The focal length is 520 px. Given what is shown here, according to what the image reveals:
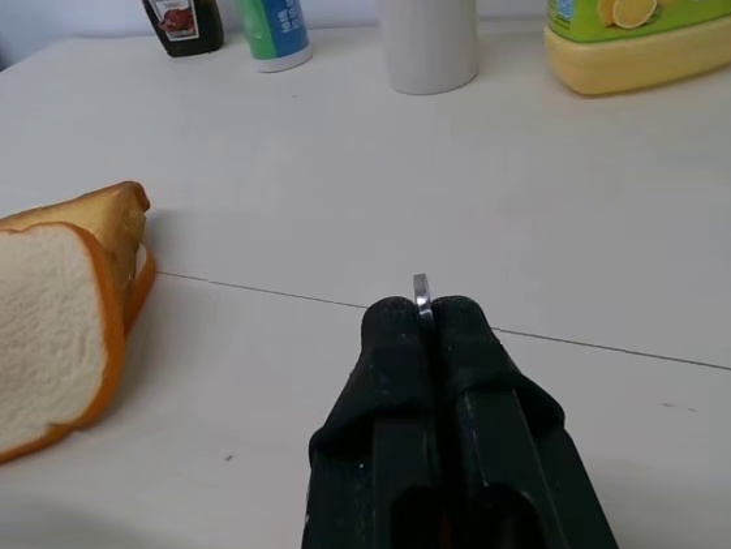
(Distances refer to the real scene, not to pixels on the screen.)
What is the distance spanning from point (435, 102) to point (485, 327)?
1.135 feet

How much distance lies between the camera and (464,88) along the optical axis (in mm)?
406

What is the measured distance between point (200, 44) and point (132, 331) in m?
0.41

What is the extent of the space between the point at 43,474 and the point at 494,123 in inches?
13.07

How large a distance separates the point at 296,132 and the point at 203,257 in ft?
0.47

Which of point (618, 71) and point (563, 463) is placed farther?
point (618, 71)

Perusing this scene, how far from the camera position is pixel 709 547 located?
0.519 ft

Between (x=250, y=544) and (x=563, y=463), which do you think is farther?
(x=250, y=544)

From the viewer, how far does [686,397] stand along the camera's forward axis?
0.19m

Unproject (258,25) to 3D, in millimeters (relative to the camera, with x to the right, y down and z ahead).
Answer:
(-97, -226, 467)

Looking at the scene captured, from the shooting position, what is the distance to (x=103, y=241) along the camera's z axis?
0.28 meters

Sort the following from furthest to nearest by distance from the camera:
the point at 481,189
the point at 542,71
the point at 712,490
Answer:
the point at 542,71
the point at 481,189
the point at 712,490

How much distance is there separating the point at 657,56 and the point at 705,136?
0.07m

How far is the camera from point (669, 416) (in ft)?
0.62

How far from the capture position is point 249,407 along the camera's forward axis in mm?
225

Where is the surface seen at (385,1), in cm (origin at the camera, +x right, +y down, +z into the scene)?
(1.4, -20.0, 37.7)

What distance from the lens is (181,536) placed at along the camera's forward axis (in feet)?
0.62

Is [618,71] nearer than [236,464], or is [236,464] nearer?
[236,464]

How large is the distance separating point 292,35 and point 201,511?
16.57 inches

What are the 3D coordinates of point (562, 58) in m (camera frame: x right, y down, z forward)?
(0.136, -0.149, 0.353)

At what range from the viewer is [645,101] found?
1.148ft

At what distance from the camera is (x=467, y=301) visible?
9.4cm

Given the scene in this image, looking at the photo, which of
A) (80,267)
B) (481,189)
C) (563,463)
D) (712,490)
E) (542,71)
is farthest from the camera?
(542,71)
